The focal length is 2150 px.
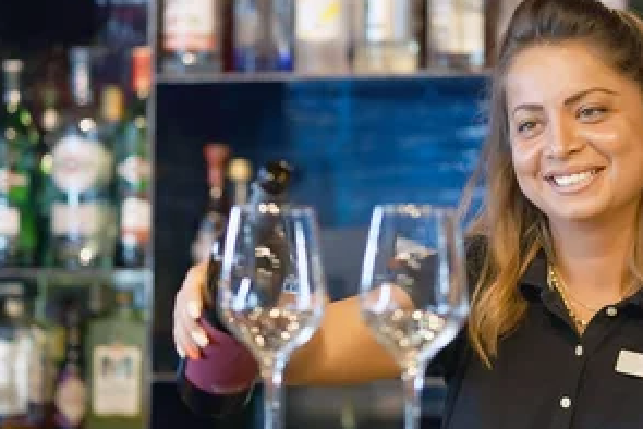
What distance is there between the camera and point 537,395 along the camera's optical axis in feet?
7.12

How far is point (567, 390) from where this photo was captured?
216cm

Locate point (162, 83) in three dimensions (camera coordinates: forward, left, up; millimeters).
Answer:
(3334, 246, 202)

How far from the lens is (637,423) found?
2114 millimetres

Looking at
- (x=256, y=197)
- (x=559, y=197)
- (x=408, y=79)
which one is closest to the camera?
(x=256, y=197)

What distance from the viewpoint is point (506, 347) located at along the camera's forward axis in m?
2.22

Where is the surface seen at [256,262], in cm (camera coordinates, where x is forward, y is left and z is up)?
(153, 5, -3)

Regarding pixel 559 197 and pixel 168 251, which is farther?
pixel 168 251

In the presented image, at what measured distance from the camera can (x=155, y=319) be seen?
10.9 feet

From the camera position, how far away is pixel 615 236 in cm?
224

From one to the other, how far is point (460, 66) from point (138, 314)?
74cm

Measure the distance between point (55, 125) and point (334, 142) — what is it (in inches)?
18.3

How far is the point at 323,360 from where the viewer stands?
7.03ft

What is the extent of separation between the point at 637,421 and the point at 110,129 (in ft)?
5.36

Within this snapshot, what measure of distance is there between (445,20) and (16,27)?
31.8 inches

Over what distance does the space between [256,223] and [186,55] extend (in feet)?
5.98

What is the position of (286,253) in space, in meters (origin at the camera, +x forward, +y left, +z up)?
(1.52, 0.02, -0.03)

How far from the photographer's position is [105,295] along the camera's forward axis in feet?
12.0

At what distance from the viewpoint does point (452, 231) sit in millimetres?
1533

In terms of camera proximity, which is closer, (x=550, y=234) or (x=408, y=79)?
(x=550, y=234)

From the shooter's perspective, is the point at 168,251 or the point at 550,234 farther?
the point at 168,251

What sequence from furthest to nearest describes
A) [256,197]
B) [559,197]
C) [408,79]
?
[408,79] → [559,197] → [256,197]

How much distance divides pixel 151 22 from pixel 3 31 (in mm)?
393
